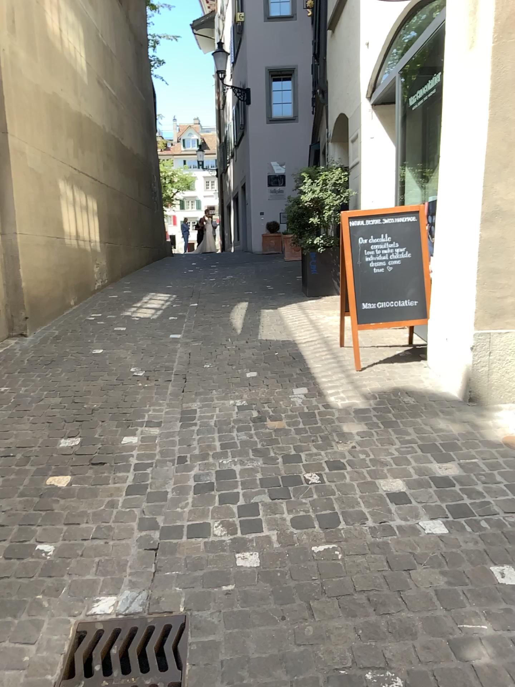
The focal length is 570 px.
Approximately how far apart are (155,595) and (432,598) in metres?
0.97

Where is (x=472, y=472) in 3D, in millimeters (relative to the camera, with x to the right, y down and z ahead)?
(1027, 629, 2762)

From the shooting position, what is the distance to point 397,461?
290cm

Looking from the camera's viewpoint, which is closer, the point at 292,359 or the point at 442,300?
the point at 442,300

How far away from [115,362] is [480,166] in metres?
3.04

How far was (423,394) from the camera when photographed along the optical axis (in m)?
3.73

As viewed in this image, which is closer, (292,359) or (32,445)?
(32,445)

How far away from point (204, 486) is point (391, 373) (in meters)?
1.94

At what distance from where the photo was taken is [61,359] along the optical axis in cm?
472

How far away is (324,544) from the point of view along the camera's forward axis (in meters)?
2.28

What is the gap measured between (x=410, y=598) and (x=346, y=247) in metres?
2.94

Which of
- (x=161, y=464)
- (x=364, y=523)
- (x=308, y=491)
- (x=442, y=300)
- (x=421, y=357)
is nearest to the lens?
(x=364, y=523)

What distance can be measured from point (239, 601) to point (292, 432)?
1.37 metres

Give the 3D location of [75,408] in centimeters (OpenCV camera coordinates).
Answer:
(-119, 43, 371)

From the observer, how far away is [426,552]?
2209mm

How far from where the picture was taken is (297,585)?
2.07 metres

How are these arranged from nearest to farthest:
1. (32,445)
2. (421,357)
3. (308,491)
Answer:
(308,491), (32,445), (421,357)

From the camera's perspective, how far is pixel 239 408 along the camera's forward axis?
369 cm

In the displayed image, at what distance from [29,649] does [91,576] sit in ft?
1.17

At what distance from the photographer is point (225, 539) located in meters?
2.34

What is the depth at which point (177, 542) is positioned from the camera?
7.67 ft

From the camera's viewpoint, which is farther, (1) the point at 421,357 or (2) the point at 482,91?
(1) the point at 421,357

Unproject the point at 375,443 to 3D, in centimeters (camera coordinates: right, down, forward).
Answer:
(63, 55, 311)
